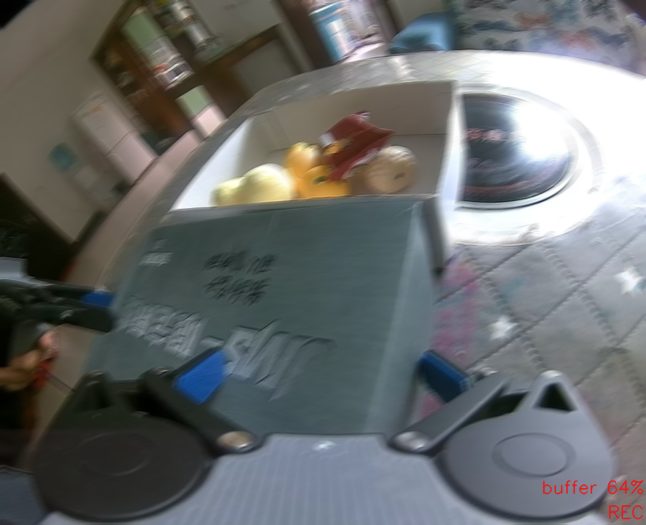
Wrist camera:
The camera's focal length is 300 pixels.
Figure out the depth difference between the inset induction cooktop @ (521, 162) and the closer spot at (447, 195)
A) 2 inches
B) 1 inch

A) 2 inches

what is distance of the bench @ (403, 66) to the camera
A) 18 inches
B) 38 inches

A) 18 inches

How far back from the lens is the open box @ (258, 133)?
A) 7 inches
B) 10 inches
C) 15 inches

C) 15 inches

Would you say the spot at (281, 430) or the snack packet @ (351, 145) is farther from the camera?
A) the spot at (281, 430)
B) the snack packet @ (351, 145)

B) the snack packet @ (351, 145)

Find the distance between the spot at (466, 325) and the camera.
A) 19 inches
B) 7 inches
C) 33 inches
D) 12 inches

B) 7 inches

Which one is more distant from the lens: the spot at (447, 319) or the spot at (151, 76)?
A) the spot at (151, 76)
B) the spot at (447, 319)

A) the spot at (151, 76)

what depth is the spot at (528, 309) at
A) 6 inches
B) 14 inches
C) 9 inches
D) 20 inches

A) 6 inches

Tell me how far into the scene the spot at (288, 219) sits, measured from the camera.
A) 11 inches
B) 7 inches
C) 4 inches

B) 7 inches

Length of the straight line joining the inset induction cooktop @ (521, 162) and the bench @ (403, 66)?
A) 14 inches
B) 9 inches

A) 14 inches

